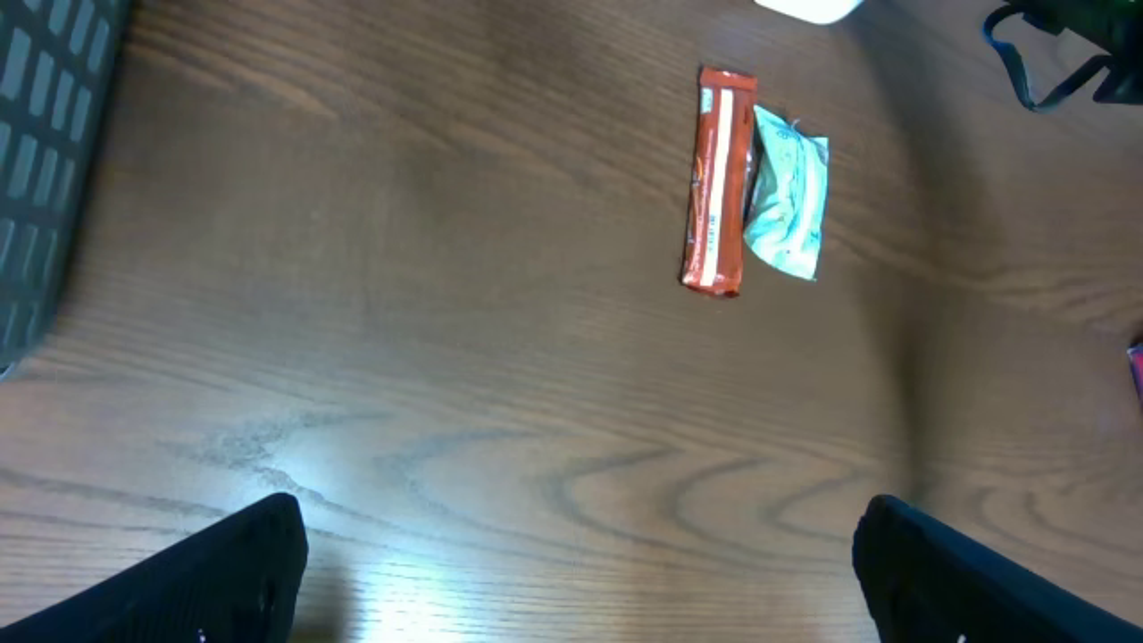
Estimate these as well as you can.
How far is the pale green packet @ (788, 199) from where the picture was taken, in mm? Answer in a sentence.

The depth of the pale green packet @ (788, 199) is 447 mm.

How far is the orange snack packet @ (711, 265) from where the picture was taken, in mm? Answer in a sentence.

The depth of the orange snack packet @ (711, 265) is 443 mm.

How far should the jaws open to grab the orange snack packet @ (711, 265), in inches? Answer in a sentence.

The estimated width of the orange snack packet @ (711, 265) is 1.6 in.

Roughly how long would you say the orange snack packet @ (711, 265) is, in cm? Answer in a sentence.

In real life, the orange snack packet @ (711, 265) is about 17.2 cm long.

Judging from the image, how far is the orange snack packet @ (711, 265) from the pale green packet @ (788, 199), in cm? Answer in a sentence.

The actual distance between the orange snack packet @ (711, 265) and the pale green packet @ (788, 199) is close to 7.9 cm.

